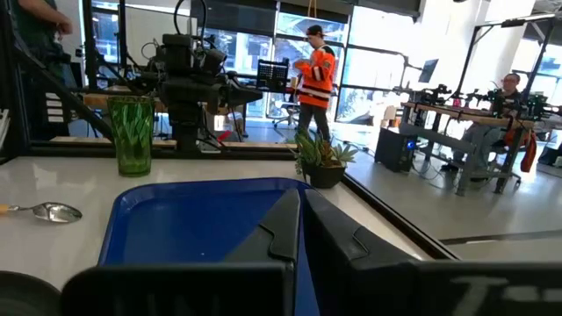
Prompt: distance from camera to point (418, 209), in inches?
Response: Roughly 97.7 in.

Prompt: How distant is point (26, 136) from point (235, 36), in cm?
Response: The distance is about 404.9 cm.

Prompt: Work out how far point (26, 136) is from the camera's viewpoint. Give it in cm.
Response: 61.6 cm or so.

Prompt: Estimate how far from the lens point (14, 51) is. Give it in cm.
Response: It's roughly 56.3 cm from the lens.

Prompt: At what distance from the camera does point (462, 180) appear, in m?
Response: It's about 2.911 m away.

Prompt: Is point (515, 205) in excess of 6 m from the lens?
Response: no

